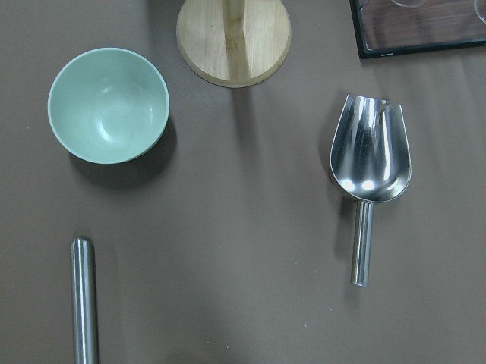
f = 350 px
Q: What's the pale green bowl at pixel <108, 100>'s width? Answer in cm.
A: 13.3
